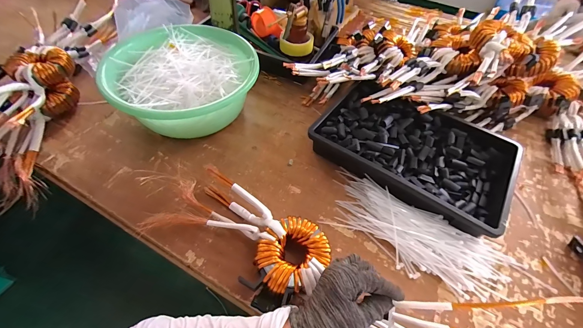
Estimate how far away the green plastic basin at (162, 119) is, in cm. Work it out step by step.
Edges: (94, 77), (257, 77)
Real size: about 37.2 cm
Size in pixels = 257 - 94 = 163 px
Focal length: about 270 px
Depth = focal length * real size / size in pixels = 270 * 37.2 / 163 = 61.6 cm
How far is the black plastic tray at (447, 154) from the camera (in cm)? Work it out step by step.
Edges: (309, 127), (507, 223)
Real size: about 47.0 cm
Size in pixels = sqrt((507 - 309)^2 + (223 - 127)^2) = 220 px
Depth = focal length * real size / size in pixels = 270 * 47.0 / 220 = 57.7 cm
